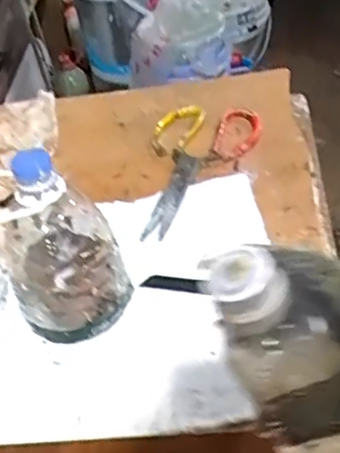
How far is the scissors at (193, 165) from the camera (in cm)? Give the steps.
Opposite edges: (259, 118), (140, 238)
Actual size across the line of sight ≈ 19.1 cm
Size in pixels = √((259 - 140)² + (238 - 118)²) = 169 px
Focal length ≈ 610 px
Distance = focal length × actual size / size in pixels = 610 × 19.1 / 169 = 68.9 cm
